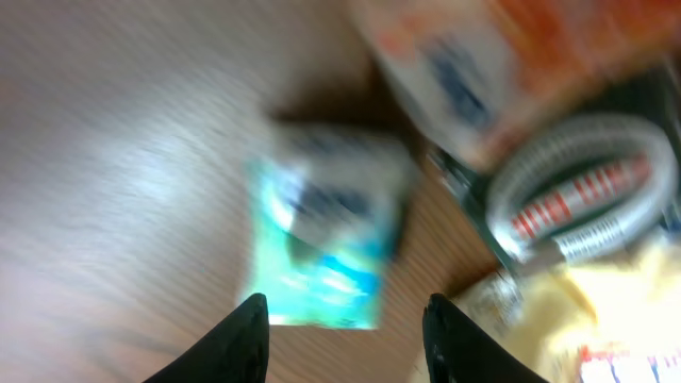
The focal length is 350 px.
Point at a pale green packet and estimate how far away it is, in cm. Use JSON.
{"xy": [332, 180], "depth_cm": 11.5}
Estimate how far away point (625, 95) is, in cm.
8.9
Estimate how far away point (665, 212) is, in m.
0.112
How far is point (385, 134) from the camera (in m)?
0.121
